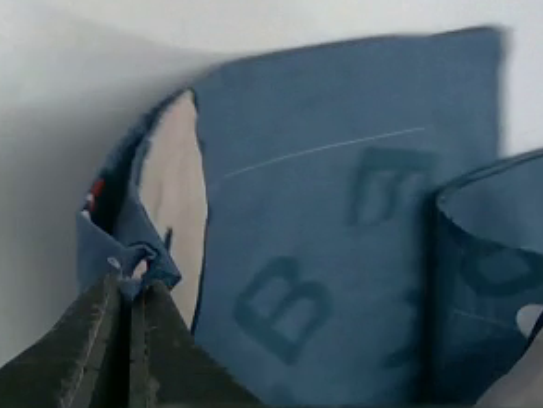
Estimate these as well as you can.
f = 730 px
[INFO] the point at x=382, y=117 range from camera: 385 millimeters
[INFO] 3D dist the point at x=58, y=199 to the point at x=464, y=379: 244 millimeters
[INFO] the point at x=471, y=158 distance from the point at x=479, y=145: 9 millimeters
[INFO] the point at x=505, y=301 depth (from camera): 393 millimeters
